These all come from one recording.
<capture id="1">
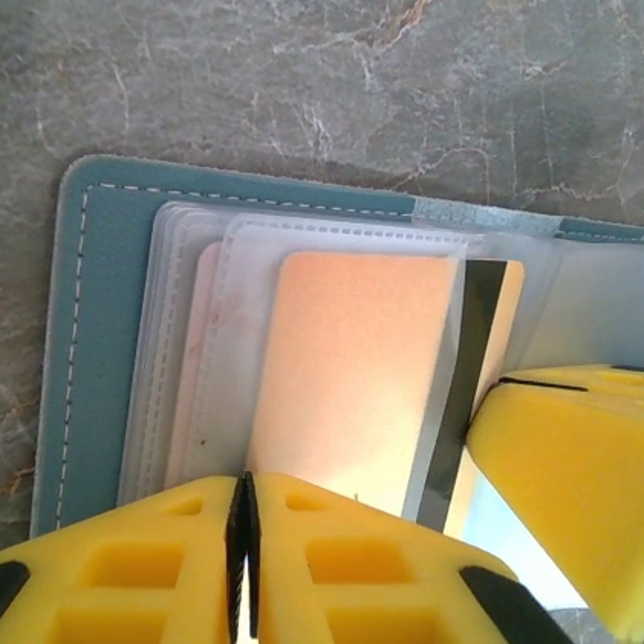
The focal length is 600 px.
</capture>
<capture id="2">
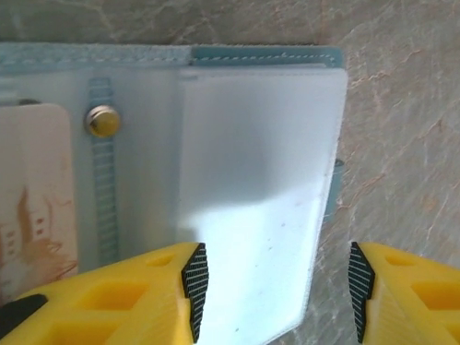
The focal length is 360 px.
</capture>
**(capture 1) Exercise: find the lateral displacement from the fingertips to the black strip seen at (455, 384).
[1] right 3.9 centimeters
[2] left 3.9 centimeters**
[1]

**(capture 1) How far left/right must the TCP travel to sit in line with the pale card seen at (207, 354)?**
left 0.5 centimeters

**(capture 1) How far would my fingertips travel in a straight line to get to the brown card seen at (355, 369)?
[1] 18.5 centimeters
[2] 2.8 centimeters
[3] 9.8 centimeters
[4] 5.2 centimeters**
[2]

